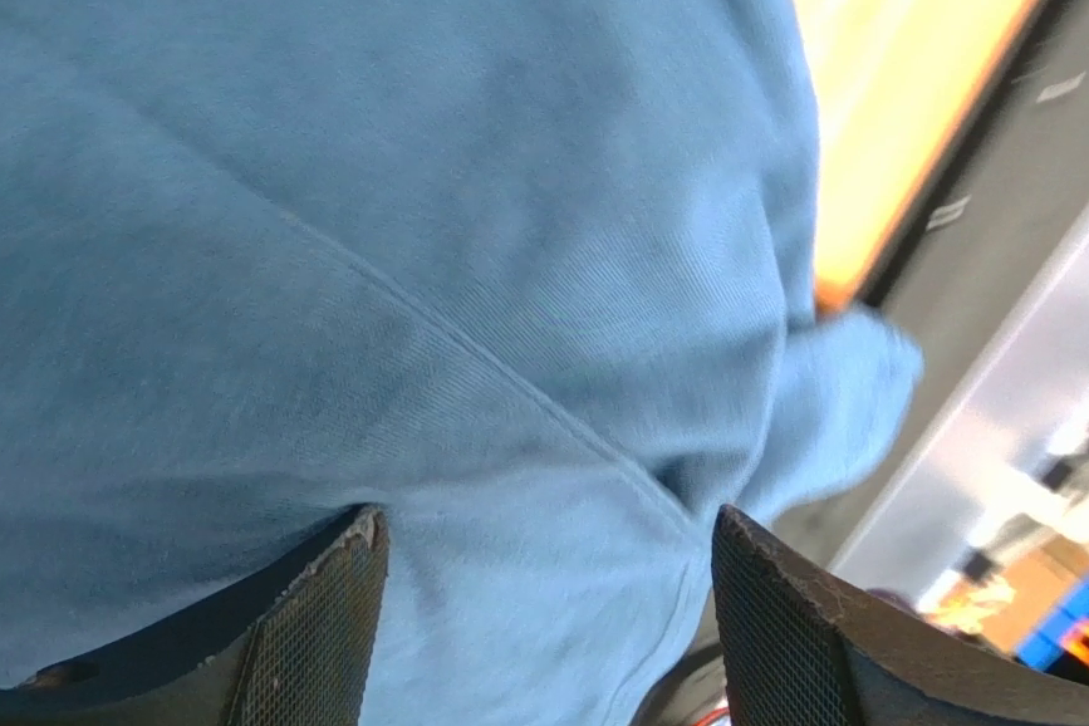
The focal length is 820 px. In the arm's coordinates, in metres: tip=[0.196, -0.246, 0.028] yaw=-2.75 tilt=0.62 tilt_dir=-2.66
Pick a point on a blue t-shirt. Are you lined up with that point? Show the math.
Blue t-shirt: pixel (240, 249)
Where the gripper would land if lowered straight down: (517, 495)
Offset right in the picture ≈ -0.032 m
Offset up in the picture ≈ 0.060 m
Picture right, in the arm's axes = (cos(yaw), sin(yaw)) = (cos(-2.75), sin(-2.75)) = (-0.924, -0.382)
Picture up, in the arm's axes = (-sin(yaw), cos(yaw)) = (0.382, -0.924)
Move = offset right · picture right + offset up · picture up = -0.032 · (-0.924, -0.382) + 0.060 · (0.382, -0.924) = (0.052, -0.043) m
New position = tip + move = (0.196, -0.246) + (0.052, -0.043) = (0.248, -0.289) m
Distance to move = √(0.052² + (-0.043)²) = 0.067 m
Lined up (within 0.02 m)? 0.067 ≥ 0.02, so no
